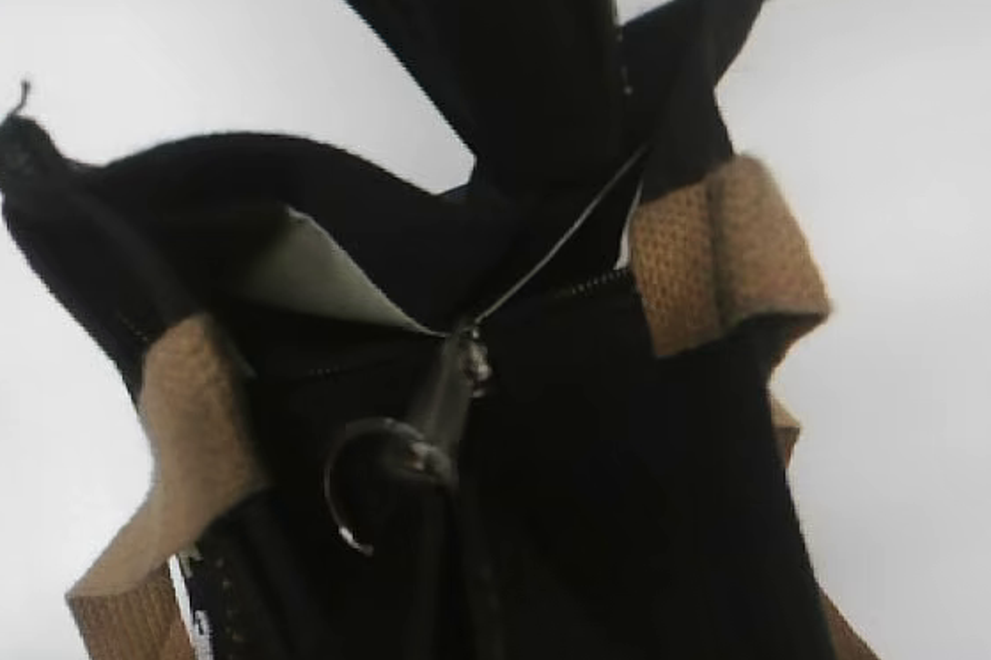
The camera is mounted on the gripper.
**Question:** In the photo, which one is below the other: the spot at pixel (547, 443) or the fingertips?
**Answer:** the fingertips

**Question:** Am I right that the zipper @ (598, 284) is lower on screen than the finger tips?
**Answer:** no

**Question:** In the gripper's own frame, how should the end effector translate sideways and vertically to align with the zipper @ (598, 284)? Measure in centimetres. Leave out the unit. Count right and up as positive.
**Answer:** (2.2, 3.2)

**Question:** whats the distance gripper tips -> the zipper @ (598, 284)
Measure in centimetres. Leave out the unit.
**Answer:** 4.6

